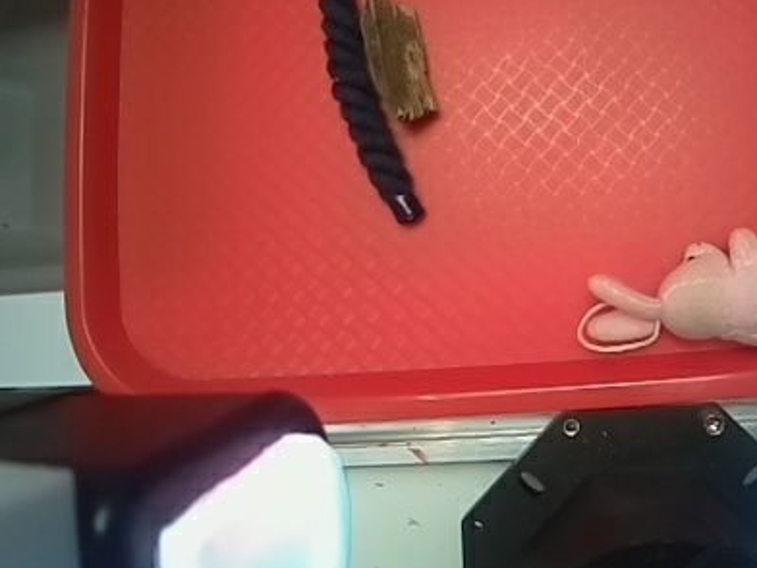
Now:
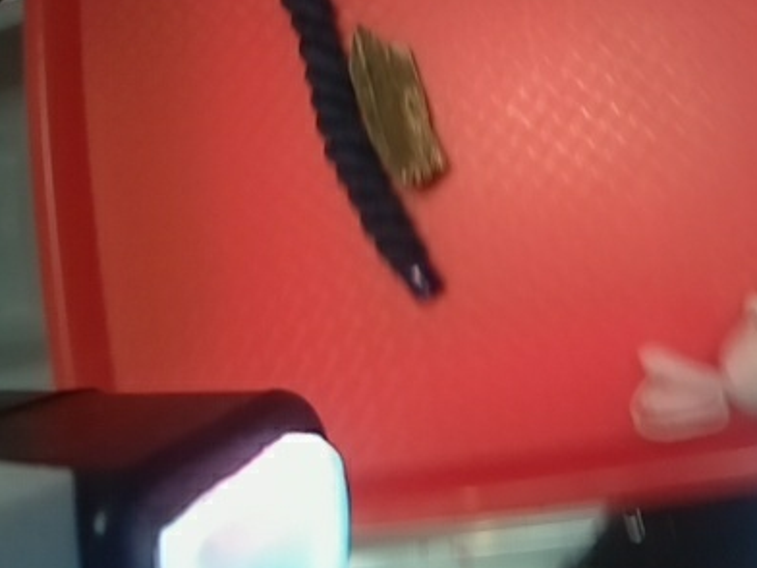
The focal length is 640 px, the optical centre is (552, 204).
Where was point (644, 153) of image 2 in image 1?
[608, 116]
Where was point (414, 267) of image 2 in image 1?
[399, 196]
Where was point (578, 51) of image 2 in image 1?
[559, 25]
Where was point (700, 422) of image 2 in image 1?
[638, 348]
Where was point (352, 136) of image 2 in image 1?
[357, 77]
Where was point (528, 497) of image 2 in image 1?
[482, 405]
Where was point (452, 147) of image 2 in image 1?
[443, 96]
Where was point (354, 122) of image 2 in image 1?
[361, 66]
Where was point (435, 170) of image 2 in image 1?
[427, 113]
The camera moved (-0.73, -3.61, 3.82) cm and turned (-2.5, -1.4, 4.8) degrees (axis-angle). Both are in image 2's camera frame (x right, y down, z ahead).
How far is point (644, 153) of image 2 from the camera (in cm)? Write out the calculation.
In image 1: (608, 116)
Lens distortion: small
With the camera's turn undone = (608, 116) rotated by (2.5, 1.4, -4.8) degrees = (615, 82)
Disparity in y = 82 - 153 = -71 px
Pixels from centre = 82 - 204 = -122 px
Depth = (focal length × move down - pixels from centre × move ahead) / disparity = (640 × (-3.61) - (-122) × 3.82) / (-71) = (-2310.4 - (-466.04)) / (-71) = -1844.36 / (-71) = 26.0 cm
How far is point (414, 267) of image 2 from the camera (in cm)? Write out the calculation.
In image 1: (399, 196)
Lens distortion: small
With the camera's turn undone = (399, 196) rotated by (2.5, 1.4, -4.8) degrees = (414, 180)
Disparity in y = 180 - 267 = -87 px
Pixels from centre = 180 - 204 = -24 px
Depth = (focal length × move down - pixels from centre × move ahead) / disparity = (640 × (-3.61) - (-24) × 3.82) / (-87) = (-2310.4 - (-91.68)) / (-87) = -2218.72 / (-87) = 25.5 cm
